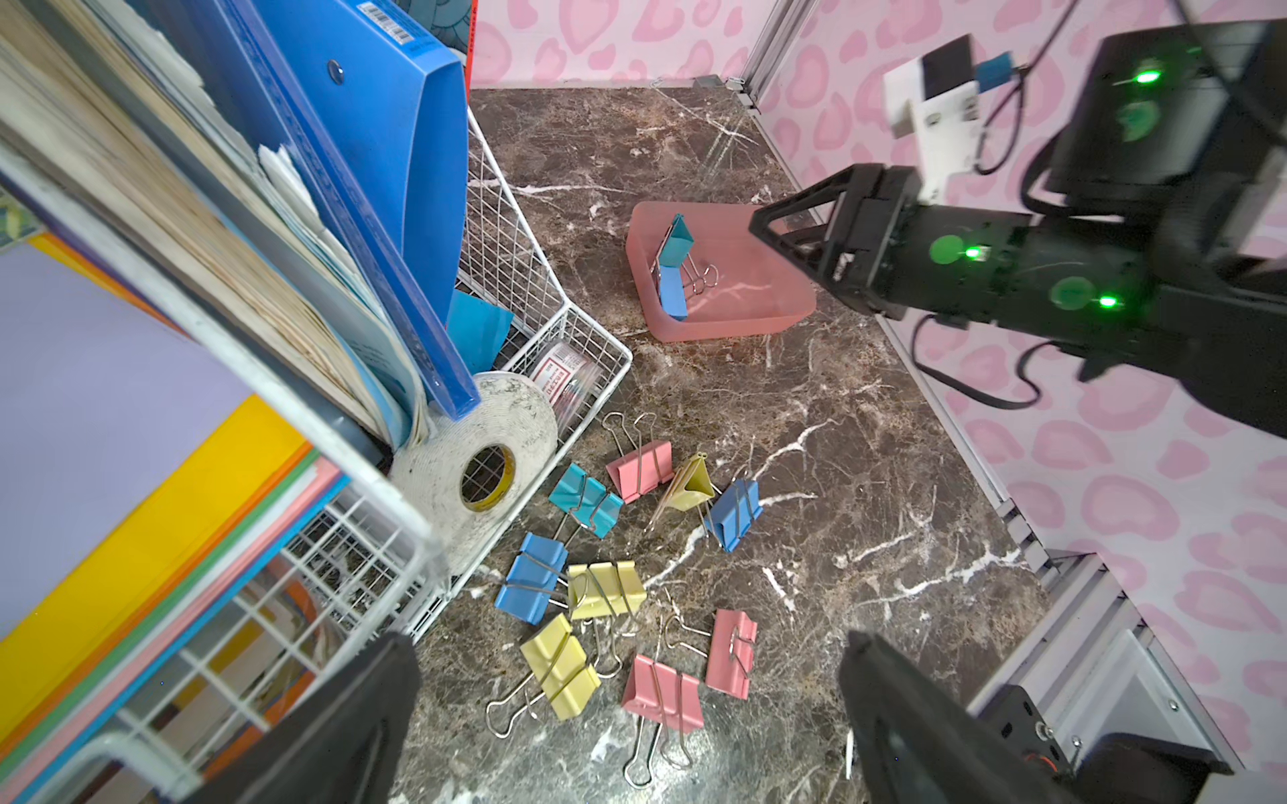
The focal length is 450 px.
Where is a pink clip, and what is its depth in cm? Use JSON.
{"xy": [654, 682], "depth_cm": 30.8}
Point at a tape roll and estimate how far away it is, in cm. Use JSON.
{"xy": [453, 478], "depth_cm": 25.7}
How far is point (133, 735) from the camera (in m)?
0.093
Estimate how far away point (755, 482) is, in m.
0.388
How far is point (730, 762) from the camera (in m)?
0.316
